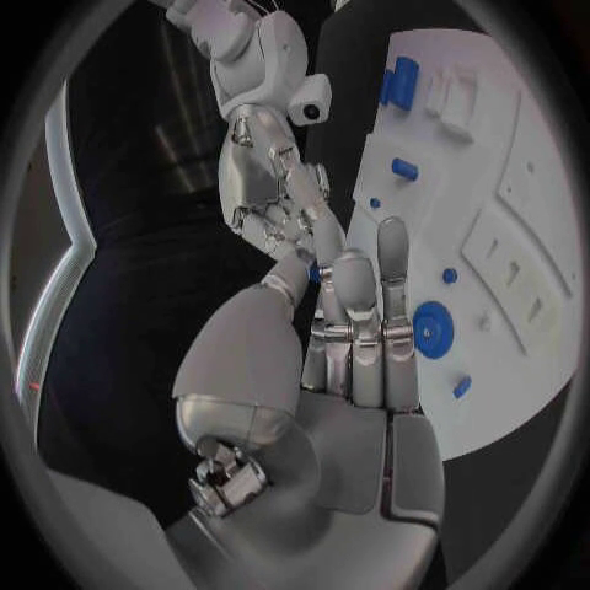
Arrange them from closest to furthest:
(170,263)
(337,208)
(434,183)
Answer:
(434,183) → (337,208) → (170,263)

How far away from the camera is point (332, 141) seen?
36.0 centimetres

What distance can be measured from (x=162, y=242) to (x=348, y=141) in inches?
54.49

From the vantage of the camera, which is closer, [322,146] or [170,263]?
[322,146]

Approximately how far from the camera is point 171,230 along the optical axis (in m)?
1.149

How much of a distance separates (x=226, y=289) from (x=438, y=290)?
0.908 meters

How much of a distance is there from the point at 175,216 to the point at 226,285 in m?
0.977

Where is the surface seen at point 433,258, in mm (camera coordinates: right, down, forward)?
(171, -36, 167)

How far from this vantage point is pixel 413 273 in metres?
0.201

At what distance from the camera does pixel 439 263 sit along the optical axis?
0.159m

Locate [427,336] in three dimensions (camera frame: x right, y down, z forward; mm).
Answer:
(159, 41, 166)

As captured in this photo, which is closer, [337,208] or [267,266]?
[337,208]

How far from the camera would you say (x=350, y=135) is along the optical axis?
0.287m

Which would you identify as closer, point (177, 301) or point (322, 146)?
point (322, 146)

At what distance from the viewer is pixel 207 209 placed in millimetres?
1371

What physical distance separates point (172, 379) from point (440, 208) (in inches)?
34.45

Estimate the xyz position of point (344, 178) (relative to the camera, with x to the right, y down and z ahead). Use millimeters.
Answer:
(110, -215, 343)

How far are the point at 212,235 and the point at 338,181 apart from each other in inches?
43.85

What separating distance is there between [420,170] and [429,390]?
0.783 feet

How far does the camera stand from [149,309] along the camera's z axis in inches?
27.53

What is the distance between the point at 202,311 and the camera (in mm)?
768

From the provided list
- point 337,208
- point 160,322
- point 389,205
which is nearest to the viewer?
point 389,205

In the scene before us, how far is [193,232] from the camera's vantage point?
1.158 m
